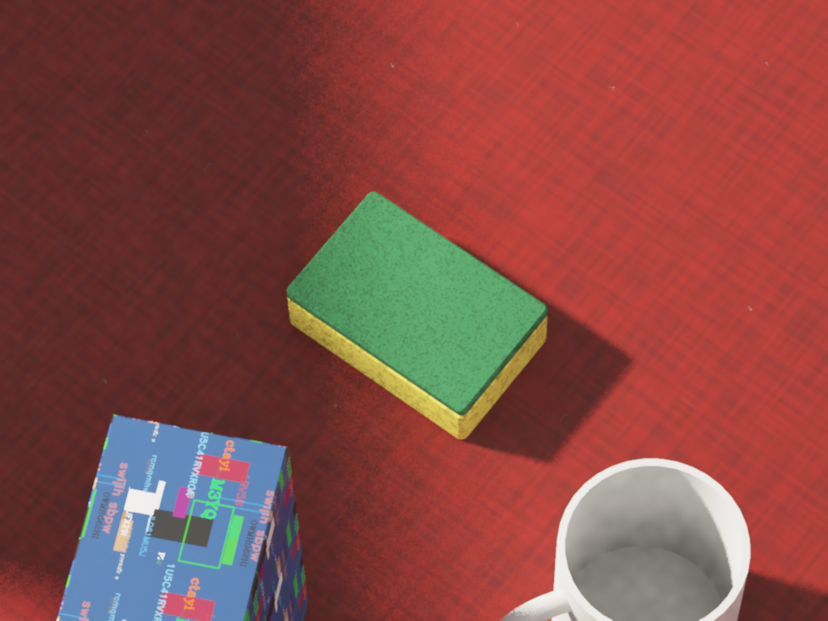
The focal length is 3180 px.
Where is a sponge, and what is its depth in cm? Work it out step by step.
Pixel: (417, 314)
Edges: (322, 247), (513, 380)
Size in pixels = √((513 − 322)² + (380 − 247)²) = 233 px
Real size ≈ 10.2 cm
Distance from the camera = focal length × real size / size in pixels = 3180 × 10.2 / 233 = 139.2 cm
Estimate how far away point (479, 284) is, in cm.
138.9
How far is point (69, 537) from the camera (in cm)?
137.5
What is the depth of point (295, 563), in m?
1.29
